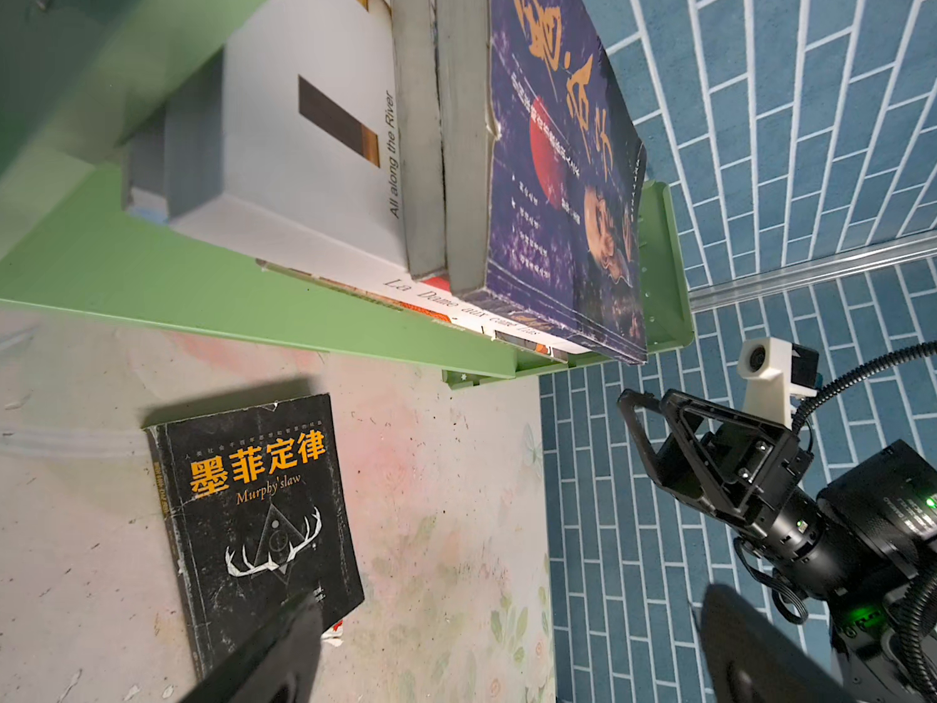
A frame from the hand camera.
Moving straight along its axis, the tool tip reaches the level of the purple cover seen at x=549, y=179 after 11.9 cm.
To point right at the purple cover, I need to shift 1.8 cm right and 7.3 cm up.
